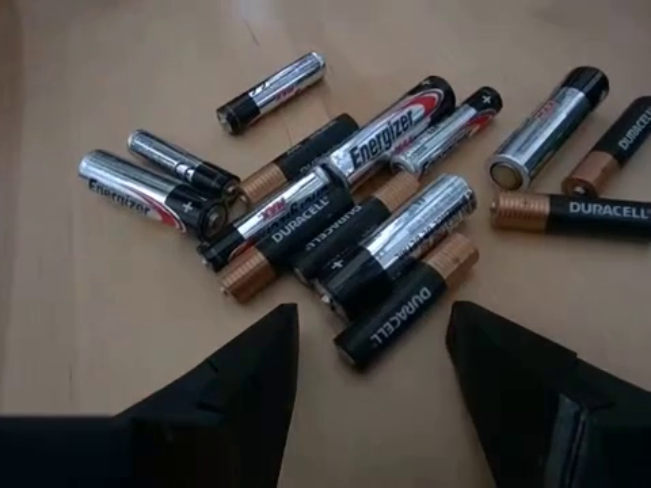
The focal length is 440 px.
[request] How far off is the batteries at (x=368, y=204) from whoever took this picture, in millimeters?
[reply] approx. 116 mm
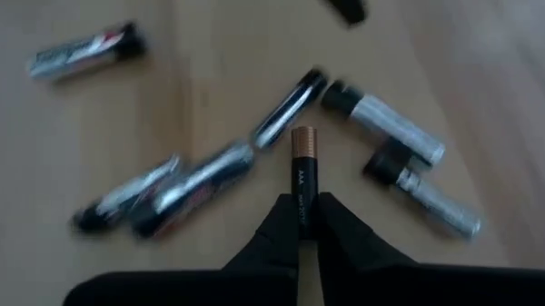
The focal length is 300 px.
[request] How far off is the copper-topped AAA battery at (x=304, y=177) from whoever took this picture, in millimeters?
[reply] approx. 104 mm
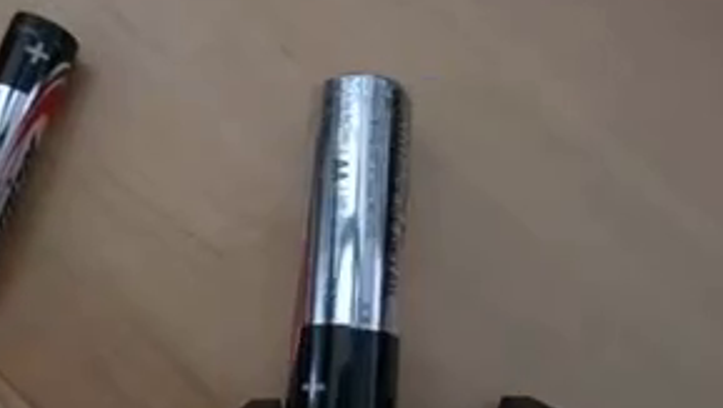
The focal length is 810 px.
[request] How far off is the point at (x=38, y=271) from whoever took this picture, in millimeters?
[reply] approx. 110 mm
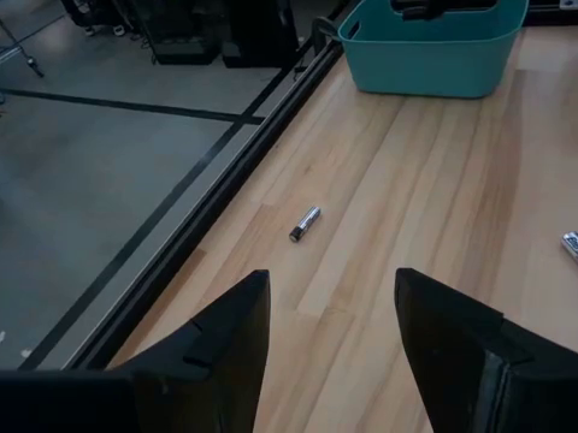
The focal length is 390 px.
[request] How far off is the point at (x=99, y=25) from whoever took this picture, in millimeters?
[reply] approx. 3592 mm
